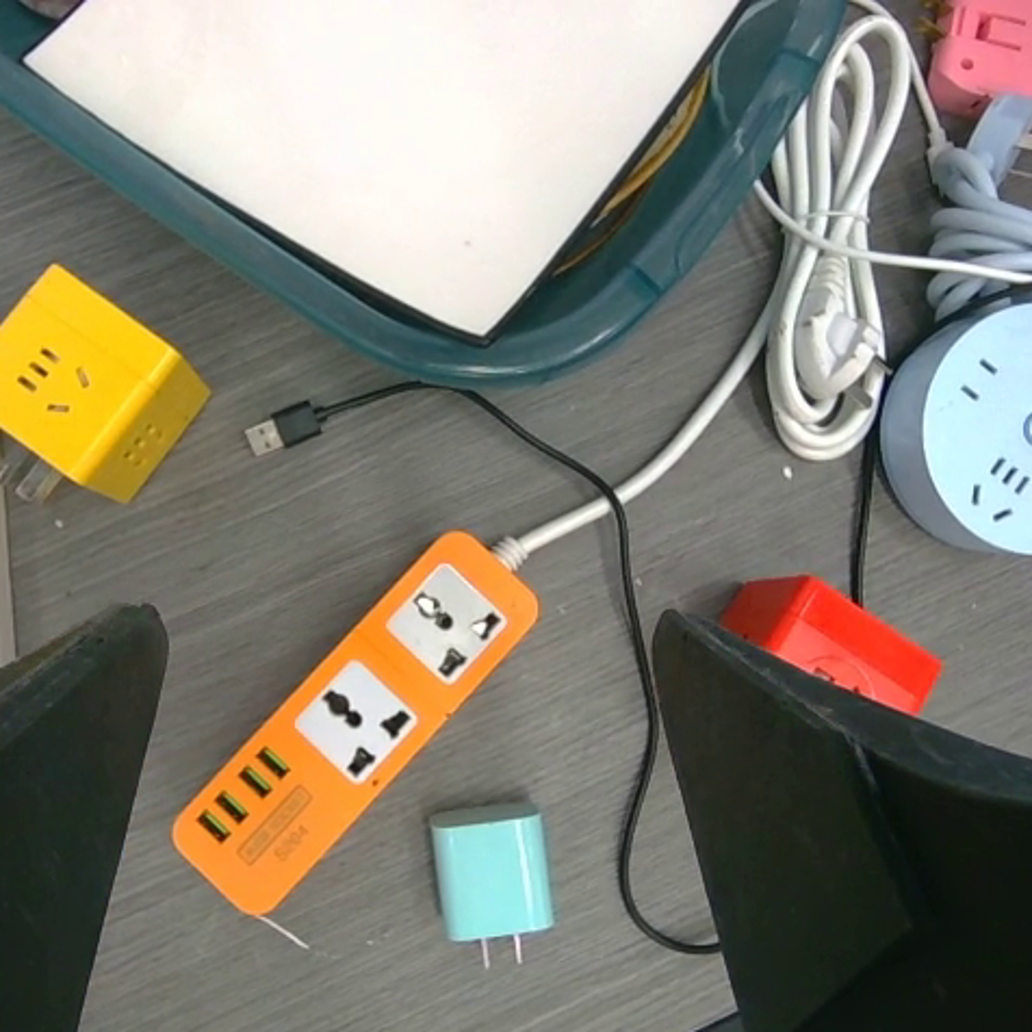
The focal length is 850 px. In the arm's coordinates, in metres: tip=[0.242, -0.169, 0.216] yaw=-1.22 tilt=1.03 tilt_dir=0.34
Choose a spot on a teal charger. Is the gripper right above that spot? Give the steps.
Teal charger: pixel (491, 846)
Where the gripper would land: (400, 645)
Error right in the image ~ 0.034 m
Error up in the image ~ -0.073 m
Image right, in the arm's axes = (cos(yaw), sin(yaw)) = (cos(-1.22), sin(-1.22)) = (0.344, -0.939)
Image up, in the arm's axes = (-sin(yaw), cos(yaw)) = (0.939, 0.344)
Move = error right * image right + error up * image up = 0.034 * (0.344, -0.939) + (-0.073) * (0.939, 0.344) = (-0.057, -0.057) m
New position = tip + move = (0.242, -0.169) + (-0.057, -0.057) = (0.185, -0.226) m
Length of the move = sqrt((-0.057)**2 + (-0.057)**2) = 0.081 m
Lined up (within 0.02 m)? 0.081 >= 0.02, so no
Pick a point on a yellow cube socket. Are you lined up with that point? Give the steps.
Yellow cube socket: pixel (70, 378)
Where the gripper would land: (400, 645)
Error right in the image ~ -0.116 m
Error up in the image ~ 0.091 m
Image right, in the arm's axes = (cos(yaw), sin(yaw)) = (cos(-1.22), sin(-1.22)) = (0.344, -0.939)
Image up, in the arm's axes = (-sin(yaw), cos(yaw)) = (0.939, 0.344)
Move = error right * image right + error up * image up = -0.116 * (0.344, -0.939) + 0.091 * (0.939, 0.344) = (0.046, 0.140) m
New position = tip + move = (0.242, -0.169) + (0.046, 0.140) = (0.288, -0.029) m
Length of the move = sqrt(0.046**2 + 0.140**2) = 0.147 m
Lined up (within 0.02 m)? 0.147 >= 0.02, so no
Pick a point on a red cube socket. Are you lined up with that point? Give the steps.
Red cube socket: pixel (798, 618)
Where the gripper would land: (400, 645)
Error right in the image ~ 0.139 m
Error up in the image ~ 0.009 m
Image right, in the arm's axes = (cos(yaw), sin(yaw)) = (cos(-1.22), sin(-1.22)) = (0.344, -0.939)
Image up, in the arm's axes = (-sin(yaw), cos(yaw)) = (0.939, 0.344)
Move = error right * image right + error up * image up = 0.139 * (0.344, -0.939) + 0.009 * (0.939, 0.344) = (0.056, -0.127) m
New position = tip + move = (0.242, -0.169) + (0.056, -0.127) = (0.298, -0.296) m
Length of the move = sqrt(0.056**2 + (-0.127)**2) = 0.139 m
Lined up (within 0.02 m)? 0.139 >= 0.02, so no
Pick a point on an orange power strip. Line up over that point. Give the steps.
Orange power strip: pixel (317, 764)
Where the gripper would land: (400, 645)
Error right in the image ~ -0.030 m
Error up in the image ~ -0.043 m
Image right, in the arm's axes = (cos(yaw), sin(yaw)) = (cos(-1.22), sin(-1.22)) = (0.344, -0.939)
Image up, in the arm's axes = (-sin(yaw), cos(yaw)) = (0.939, 0.344)
Move = error right * image right + error up * image up = -0.030 * (0.344, -0.939) + (-0.043) * (0.939, 0.344) = (-0.051, 0.013) m
New position = tip + move = (0.242, -0.169) + (-0.051, 0.013) = (0.191, -0.156) m
Length of the move = sqrt((-0.051)**2 + 0.013**2) = 0.053 m
Already lined up (within 0.02 m)? 0.053 >= 0.02, so no
